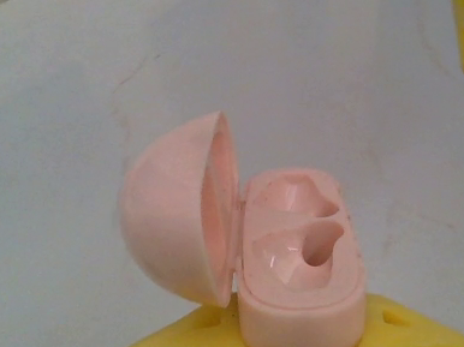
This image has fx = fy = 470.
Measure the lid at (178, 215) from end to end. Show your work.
True span ~ 2.8 cm
Endpoints: (175, 292), (182, 127)
Span in pixels = sqrt((182 - 175)**2 + (292 - 127)**2) = 165 px
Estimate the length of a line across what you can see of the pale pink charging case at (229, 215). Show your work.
True span ~ 4.4 cm
Endpoints: (156, 142), (356, 342)
Span in pixels = sqrt((356 - 156)**2 + (342 - 142)**2) = 283 px
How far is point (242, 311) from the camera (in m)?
0.069
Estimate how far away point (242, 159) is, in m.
0.318
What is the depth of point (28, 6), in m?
0.495
